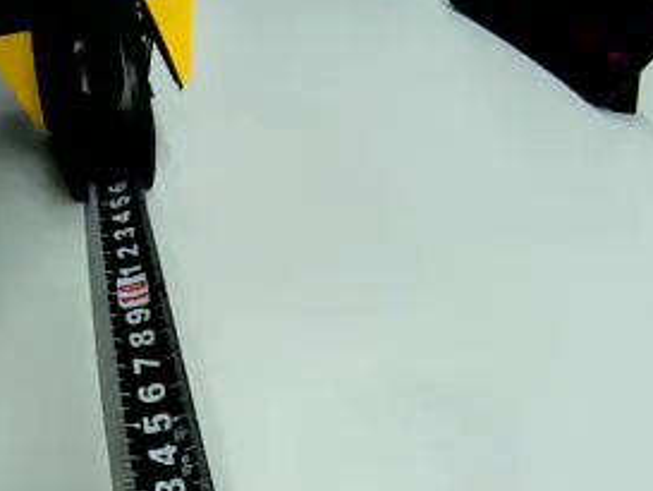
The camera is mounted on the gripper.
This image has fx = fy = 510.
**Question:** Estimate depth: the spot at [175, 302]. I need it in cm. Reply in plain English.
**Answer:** In this image, the depth of the spot at [175, 302] is roughly 17.4 cm.

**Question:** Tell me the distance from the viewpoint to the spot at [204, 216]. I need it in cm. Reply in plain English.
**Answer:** The spot at [204, 216] lies at roughly 20.7 cm from the camera.

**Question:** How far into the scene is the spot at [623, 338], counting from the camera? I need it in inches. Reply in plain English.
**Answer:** The spot at [623, 338] appears at a camera distance of 7.8 in.

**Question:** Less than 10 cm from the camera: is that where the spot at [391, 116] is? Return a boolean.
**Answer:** false

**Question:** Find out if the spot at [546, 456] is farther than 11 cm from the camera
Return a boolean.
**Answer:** true

